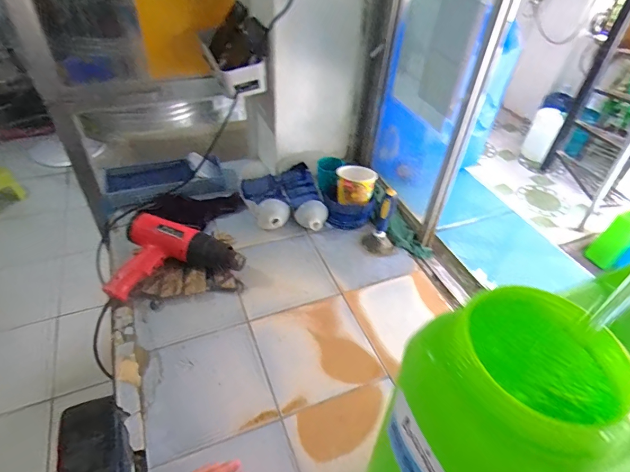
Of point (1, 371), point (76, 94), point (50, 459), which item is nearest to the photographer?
point (76, 94)

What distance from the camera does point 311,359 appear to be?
721mm

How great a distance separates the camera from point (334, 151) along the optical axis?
45.79 inches

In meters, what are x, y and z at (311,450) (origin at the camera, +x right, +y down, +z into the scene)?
(-0.005, 0.346, 0.647)

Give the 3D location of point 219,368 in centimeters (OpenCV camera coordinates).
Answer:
(-16.8, 23.5, 71.3)

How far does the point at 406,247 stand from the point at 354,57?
46.8 cm

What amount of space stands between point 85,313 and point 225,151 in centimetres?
109.6

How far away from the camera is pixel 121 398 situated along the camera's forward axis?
650 mm

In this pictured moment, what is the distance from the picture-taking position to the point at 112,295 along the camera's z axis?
78.7 cm

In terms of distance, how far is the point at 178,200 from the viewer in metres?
1.022

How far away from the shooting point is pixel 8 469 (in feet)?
4.308

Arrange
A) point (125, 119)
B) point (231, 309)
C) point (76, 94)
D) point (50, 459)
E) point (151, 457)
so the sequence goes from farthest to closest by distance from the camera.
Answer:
point (125, 119) > point (50, 459) > point (76, 94) > point (231, 309) > point (151, 457)

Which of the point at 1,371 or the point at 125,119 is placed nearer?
the point at 1,371

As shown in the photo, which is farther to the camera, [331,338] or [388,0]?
[388,0]

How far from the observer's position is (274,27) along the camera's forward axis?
2.647ft

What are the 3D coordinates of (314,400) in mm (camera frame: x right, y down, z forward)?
(0, 275, 670)

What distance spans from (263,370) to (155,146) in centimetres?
89.6

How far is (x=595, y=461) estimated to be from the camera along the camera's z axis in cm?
24.0

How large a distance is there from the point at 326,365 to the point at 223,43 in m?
0.811

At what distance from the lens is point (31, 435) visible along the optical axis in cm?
140.6

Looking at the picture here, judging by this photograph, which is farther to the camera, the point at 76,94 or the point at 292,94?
the point at 76,94

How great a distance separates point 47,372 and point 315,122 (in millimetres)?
1586

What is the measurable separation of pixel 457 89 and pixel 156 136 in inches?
36.43
